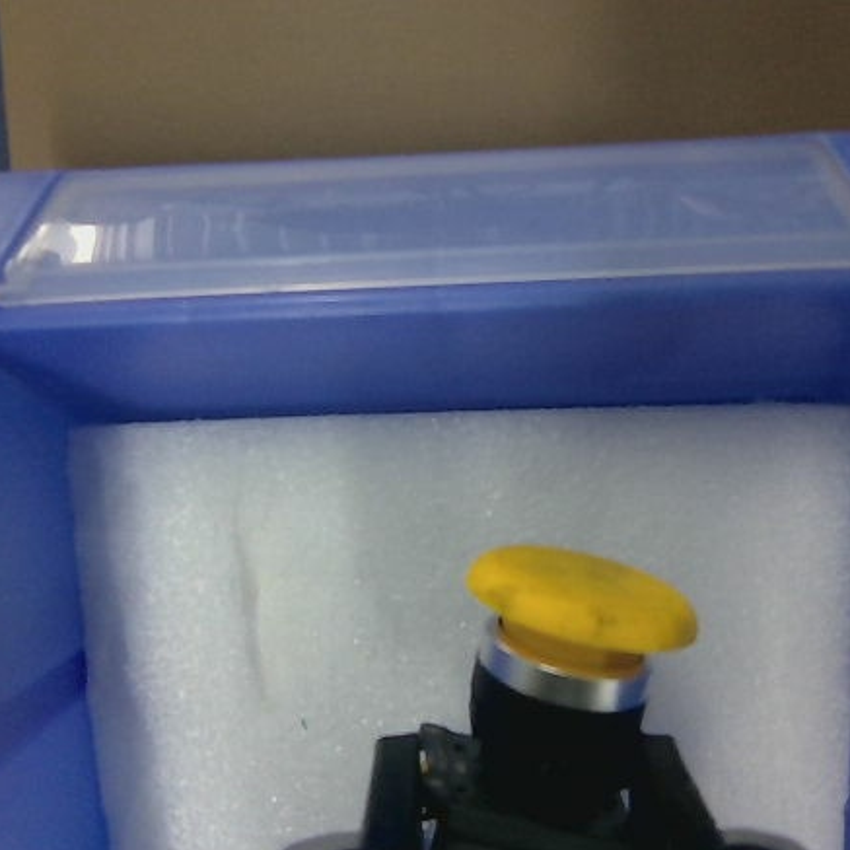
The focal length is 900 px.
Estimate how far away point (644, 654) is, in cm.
14.6
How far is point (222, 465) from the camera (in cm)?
19.9
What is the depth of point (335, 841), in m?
0.12
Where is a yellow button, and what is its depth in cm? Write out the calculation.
Location: (578, 611)
Opposite edges: (468, 581), (687, 644)
Apparent size = √((687 - 468)² + (644 - 581)²) = 228 px
Physical size ≈ 3.6 cm
Distance from the camera = focal length × physical size / apparent size = 900 × 3.6 / 228 = 14.2 cm
